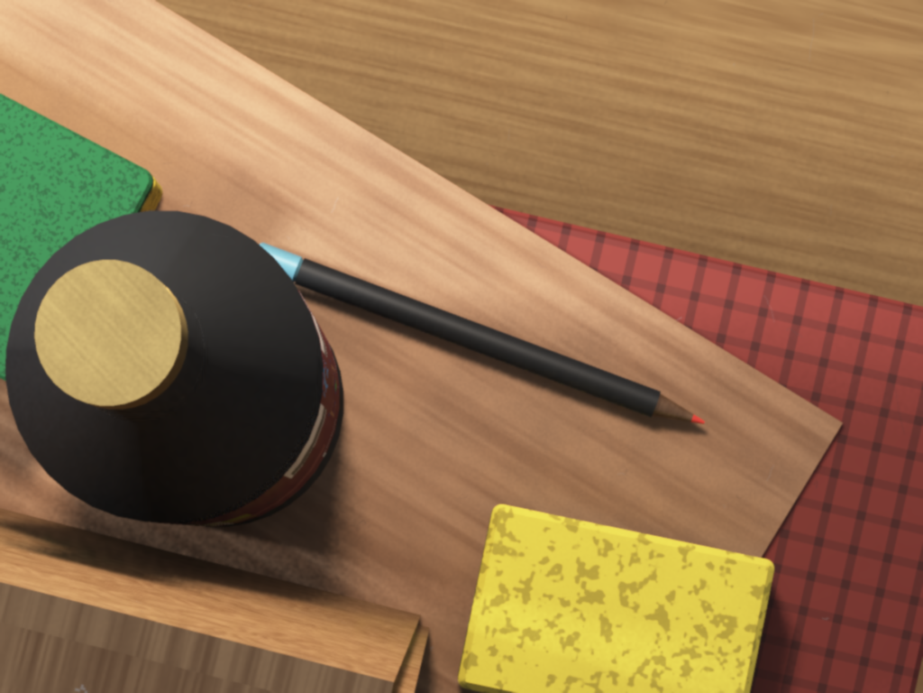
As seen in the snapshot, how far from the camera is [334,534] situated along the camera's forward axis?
916 millimetres

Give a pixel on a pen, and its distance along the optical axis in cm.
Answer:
(479, 337), 91.1 cm

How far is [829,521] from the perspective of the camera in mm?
918

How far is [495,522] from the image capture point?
2.922ft

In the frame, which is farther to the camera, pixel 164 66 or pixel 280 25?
pixel 280 25

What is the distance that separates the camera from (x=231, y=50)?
3.036ft

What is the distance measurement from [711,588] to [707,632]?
0.013 meters

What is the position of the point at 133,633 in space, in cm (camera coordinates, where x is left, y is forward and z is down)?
(5.1, 47.0, 4.5)

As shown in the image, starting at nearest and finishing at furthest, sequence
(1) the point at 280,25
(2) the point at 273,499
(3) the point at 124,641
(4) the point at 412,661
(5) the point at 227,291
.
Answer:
(3) the point at 124,641, (4) the point at 412,661, (5) the point at 227,291, (2) the point at 273,499, (1) the point at 280,25

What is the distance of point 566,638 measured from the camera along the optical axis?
2.913 feet

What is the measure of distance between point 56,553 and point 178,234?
0.322ft

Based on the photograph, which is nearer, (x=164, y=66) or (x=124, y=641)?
(x=124, y=641)

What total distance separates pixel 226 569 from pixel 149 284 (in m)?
0.263

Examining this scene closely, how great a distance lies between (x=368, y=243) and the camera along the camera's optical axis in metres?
0.922

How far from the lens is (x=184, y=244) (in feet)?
2.336

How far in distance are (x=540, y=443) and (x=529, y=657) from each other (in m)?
0.069

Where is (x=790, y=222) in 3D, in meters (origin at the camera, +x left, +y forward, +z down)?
(-0.190, 1.744, -0.072)

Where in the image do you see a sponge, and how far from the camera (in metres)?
(609, 611), 0.889 metres

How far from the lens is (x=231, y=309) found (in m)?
0.697
